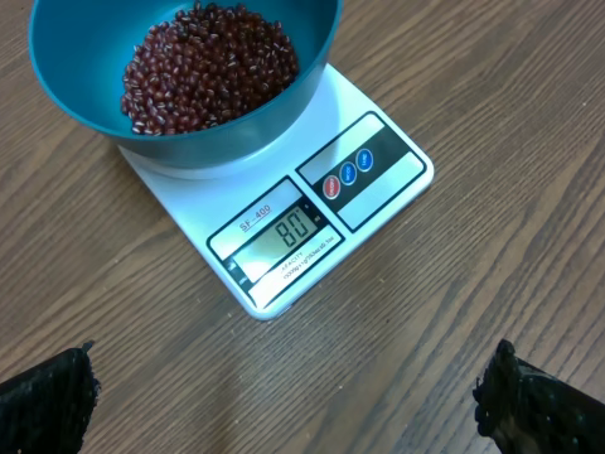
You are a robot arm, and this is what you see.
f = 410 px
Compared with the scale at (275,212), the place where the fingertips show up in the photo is lower.
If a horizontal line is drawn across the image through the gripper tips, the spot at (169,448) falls below it.
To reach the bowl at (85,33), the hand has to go left.
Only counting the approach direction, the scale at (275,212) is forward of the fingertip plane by 16 cm.
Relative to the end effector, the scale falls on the left.
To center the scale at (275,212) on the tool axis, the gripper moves 1 cm left and 3 cm down.
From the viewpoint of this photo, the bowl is 25 cm away.
